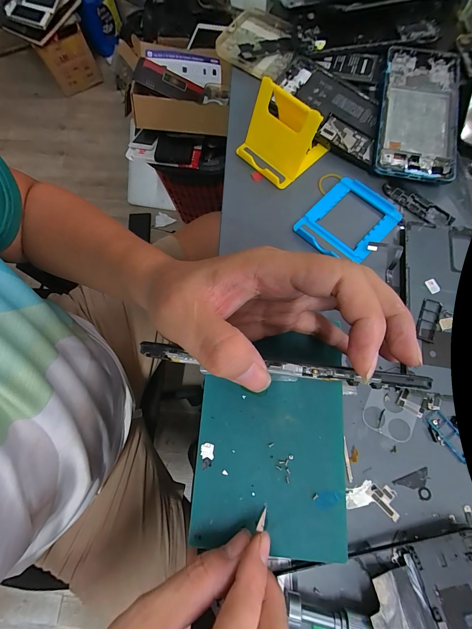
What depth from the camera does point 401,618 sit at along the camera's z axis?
171 millimetres

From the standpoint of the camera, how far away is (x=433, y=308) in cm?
23.0

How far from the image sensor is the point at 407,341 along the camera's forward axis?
146 mm

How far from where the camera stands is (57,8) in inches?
43.13

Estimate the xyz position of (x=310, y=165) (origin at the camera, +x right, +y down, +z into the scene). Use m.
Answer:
(0.078, -0.157, 0.282)

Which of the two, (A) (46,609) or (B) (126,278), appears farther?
(A) (46,609)

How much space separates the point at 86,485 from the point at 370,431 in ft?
1.060

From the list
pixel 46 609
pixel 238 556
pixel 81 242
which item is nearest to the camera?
pixel 238 556

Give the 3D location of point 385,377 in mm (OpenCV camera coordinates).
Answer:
(77, 32, 138)

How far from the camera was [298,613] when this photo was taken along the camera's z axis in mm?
172

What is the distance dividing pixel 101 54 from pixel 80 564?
1.955 metres

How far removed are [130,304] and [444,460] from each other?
44.0 centimetres

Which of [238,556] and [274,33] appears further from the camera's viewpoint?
[274,33]

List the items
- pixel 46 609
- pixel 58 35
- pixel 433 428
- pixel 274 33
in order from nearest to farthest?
pixel 433 428
pixel 274 33
pixel 46 609
pixel 58 35

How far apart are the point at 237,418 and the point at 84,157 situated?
1456 millimetres

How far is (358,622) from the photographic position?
17.3 cm

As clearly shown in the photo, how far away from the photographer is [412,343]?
145mm

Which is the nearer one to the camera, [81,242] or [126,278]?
[126,278]

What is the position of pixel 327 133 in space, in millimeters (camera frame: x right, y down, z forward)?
(94, -187, 277)

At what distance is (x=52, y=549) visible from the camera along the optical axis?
38.2 cm

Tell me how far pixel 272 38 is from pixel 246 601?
520mm

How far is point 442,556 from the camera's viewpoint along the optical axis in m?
0.182

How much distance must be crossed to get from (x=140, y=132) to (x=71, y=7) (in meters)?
1.028
